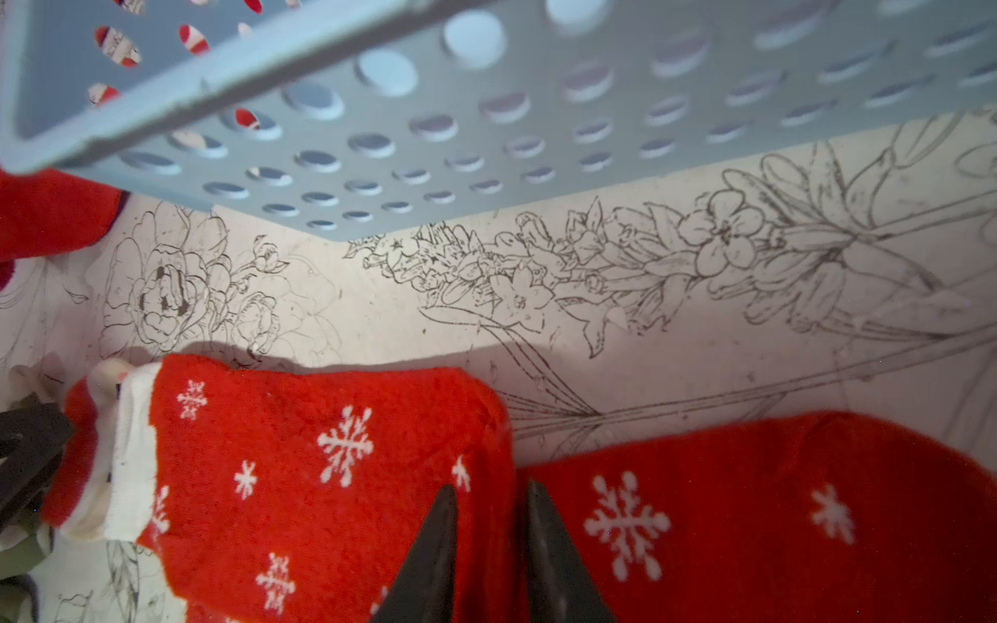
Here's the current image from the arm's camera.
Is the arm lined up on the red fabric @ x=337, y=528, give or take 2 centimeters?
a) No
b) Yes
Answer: a
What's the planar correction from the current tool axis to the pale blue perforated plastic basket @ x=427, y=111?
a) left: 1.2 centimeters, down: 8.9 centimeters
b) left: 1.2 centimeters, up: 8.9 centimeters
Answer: b
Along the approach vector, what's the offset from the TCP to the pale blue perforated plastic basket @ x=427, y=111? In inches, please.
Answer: 0.4 inches.
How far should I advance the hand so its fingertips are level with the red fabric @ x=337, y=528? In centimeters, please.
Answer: 1.1 centimeters.
